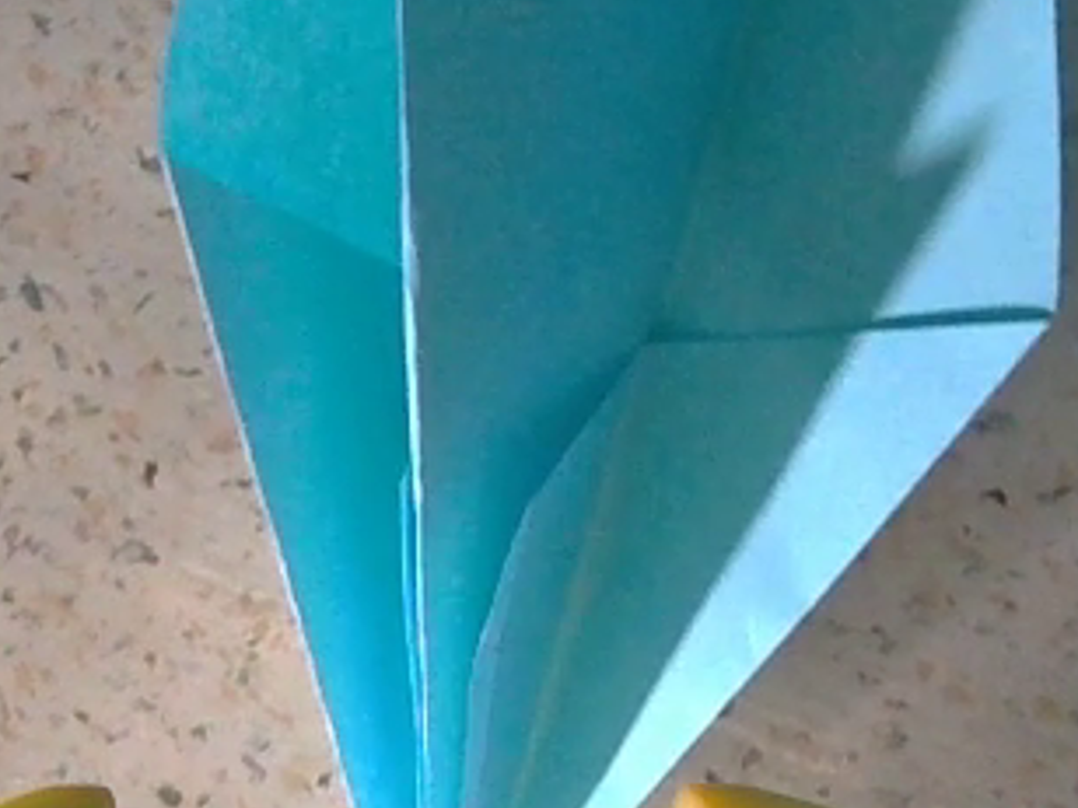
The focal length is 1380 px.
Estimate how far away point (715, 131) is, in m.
0.142
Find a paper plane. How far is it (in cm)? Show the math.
Location: (649, 197)
Endpoints: (193, 263), (1058, 267)
Span in the image = sqrt((1058 - 193)**2 + (267 - 263)**2) = 865 px
True span ~ 9.4 cm
Depth = focal length * true span / span in the image = 1380 * 9.4 / 865 = 15.0 cm
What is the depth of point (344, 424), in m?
0.157
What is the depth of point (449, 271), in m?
0.124
